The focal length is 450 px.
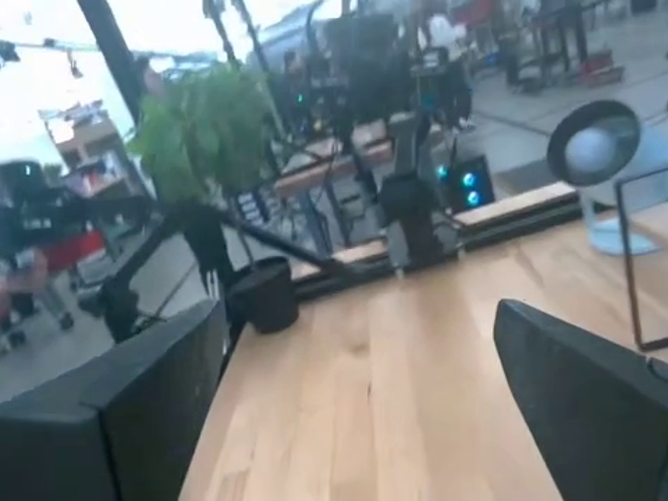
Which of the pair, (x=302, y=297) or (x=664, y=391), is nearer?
(x=664, y=391)

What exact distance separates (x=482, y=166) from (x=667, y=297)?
216.8 centimetres

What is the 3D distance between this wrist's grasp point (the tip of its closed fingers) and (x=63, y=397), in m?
0.067

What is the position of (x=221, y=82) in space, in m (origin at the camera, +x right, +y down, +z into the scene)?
(-0.152, -0.226, 0.595)

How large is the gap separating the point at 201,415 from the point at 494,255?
0.703 m

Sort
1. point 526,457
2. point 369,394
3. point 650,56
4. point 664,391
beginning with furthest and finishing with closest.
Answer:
point 650,56 > point 369,394 > point 526,457 > point 664,391

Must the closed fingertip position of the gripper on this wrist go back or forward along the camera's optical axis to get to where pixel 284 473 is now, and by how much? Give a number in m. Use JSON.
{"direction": "forward", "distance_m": 0.349}

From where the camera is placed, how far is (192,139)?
0.559m

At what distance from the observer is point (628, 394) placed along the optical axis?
0.222 ft

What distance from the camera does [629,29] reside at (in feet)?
13.441

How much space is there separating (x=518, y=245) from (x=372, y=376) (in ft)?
1.147

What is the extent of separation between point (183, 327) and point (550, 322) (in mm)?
74

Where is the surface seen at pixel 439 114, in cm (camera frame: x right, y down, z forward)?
(14.3, -18.6, 61.4)

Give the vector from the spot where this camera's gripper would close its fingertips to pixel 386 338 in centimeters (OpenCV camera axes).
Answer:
(6.4, 10.4, 51.0)

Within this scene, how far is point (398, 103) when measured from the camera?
0.587 metres

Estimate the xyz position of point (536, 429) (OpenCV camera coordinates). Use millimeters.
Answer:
(41, 36, 92)

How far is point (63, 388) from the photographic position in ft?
0.202

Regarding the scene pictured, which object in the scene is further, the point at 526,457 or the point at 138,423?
the point at 526,457

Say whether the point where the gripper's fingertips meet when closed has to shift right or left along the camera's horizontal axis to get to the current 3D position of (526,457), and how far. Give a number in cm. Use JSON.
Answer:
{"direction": "right", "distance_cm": 15.6}

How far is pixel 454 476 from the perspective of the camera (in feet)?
1.278

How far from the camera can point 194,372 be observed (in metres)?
0.086

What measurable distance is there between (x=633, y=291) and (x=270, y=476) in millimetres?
401

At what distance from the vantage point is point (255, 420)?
0.554m

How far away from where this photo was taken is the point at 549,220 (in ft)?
2.447

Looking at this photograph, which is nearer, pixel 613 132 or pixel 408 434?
pixel 408 434

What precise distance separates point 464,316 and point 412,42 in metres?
0.367

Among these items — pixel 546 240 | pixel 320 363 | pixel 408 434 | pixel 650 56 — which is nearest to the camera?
pixel 408 434
